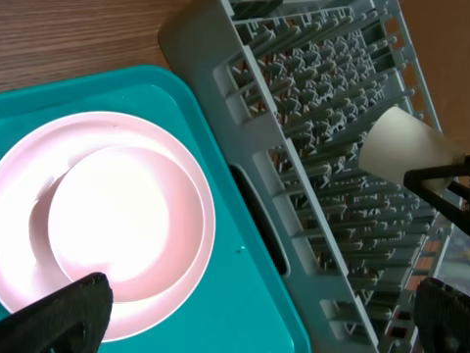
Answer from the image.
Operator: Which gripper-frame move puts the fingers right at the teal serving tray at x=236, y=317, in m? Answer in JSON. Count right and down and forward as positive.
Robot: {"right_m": -0.030, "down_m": 0.219, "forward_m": 0.175}
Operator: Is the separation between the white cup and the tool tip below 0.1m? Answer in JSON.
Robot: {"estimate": false}
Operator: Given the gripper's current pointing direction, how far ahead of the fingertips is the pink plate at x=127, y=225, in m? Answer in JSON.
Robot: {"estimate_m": 0.164}
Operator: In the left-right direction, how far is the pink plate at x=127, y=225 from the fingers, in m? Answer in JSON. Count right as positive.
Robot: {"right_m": -0.121}
